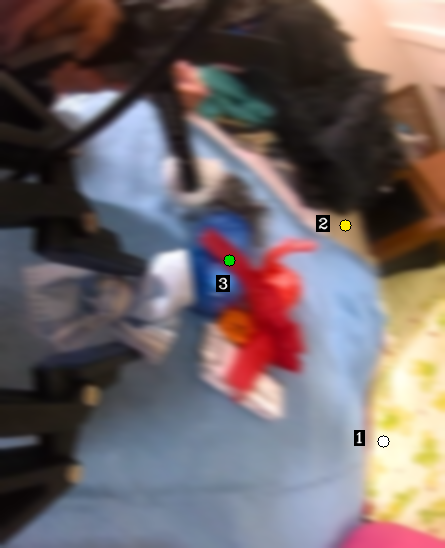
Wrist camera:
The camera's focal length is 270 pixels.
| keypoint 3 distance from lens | 22.5 centimeters |
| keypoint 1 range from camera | 51.6 centimeters |
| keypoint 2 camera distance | 76.4 centimeters |
